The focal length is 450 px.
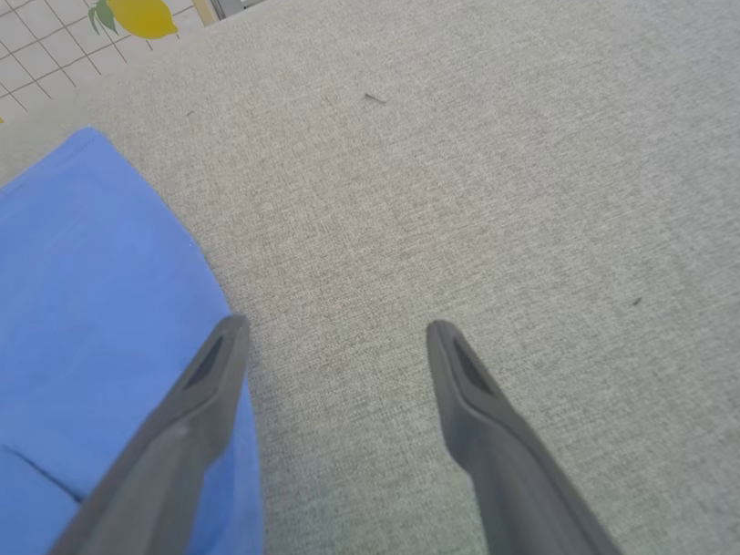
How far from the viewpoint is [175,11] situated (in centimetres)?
65.6

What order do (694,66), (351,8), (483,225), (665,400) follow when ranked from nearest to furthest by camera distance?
(665,400) < (483,225) < (694,66) < (351,8)

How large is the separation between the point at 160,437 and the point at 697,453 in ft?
0.439

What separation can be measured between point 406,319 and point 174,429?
0.091m

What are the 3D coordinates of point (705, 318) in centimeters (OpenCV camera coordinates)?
(9.9, 1.2, 14.2)

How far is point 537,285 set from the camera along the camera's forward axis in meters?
0.152

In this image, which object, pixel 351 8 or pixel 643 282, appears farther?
pixel 351 8

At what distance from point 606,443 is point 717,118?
0.135 meters

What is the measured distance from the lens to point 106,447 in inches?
5.40

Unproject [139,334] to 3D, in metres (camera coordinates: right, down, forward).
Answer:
(-0.084, 0.021, 0.156)

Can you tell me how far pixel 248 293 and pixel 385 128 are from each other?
0.094 m

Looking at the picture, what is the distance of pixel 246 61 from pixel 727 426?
0.261 meters

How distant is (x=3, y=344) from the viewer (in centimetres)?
16.6

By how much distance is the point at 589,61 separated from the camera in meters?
0.205

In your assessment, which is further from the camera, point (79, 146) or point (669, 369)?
point (79, 146)

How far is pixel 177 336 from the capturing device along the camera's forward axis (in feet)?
0.500

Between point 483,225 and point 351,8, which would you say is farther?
point 351,8

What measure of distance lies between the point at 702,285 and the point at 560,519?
11.7cm

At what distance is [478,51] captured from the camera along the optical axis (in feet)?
0.717

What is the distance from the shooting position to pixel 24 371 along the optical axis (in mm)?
157

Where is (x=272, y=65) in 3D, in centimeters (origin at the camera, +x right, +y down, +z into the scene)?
(-5.3, -11.5, 24.1)

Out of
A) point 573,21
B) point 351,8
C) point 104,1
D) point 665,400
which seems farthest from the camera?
point 104,1

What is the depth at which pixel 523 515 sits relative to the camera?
0.066 metres
